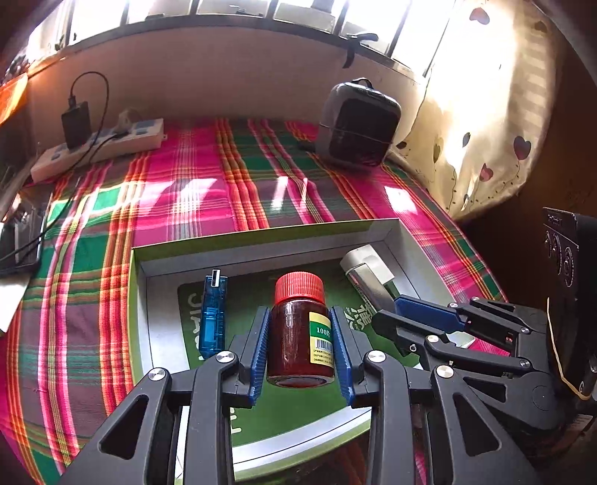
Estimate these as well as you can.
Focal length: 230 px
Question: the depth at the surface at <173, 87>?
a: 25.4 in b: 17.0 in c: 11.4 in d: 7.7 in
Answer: c

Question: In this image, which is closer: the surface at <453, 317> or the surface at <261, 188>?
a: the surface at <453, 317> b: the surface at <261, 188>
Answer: a

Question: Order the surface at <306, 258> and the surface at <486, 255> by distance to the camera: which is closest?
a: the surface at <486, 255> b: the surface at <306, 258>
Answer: b

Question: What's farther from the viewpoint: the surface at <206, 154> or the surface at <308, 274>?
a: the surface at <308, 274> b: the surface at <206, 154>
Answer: b

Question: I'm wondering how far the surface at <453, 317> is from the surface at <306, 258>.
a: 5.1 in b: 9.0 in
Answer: a

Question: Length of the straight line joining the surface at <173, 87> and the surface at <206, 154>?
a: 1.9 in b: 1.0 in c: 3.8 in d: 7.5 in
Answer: d

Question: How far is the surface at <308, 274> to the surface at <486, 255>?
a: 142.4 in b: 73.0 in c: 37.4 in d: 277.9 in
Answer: c

